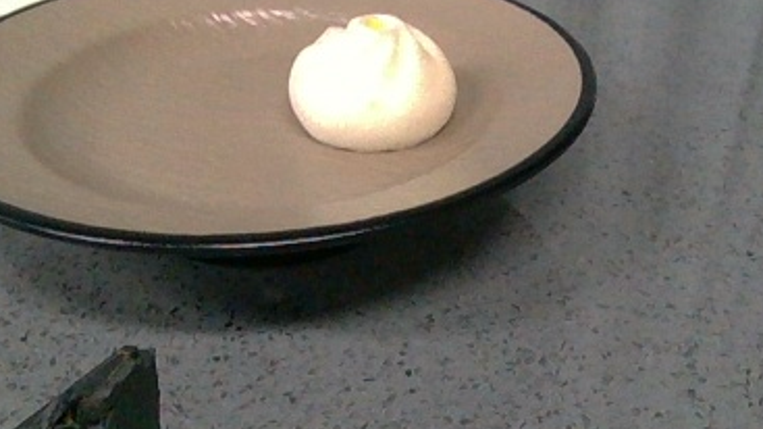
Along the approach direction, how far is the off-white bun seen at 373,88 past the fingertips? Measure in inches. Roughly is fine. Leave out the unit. 7
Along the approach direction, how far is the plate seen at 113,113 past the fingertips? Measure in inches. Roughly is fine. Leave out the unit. 8
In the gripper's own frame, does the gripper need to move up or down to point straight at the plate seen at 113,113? down
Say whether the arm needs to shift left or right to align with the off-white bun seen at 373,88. left
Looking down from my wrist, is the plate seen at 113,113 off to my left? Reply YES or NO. YES
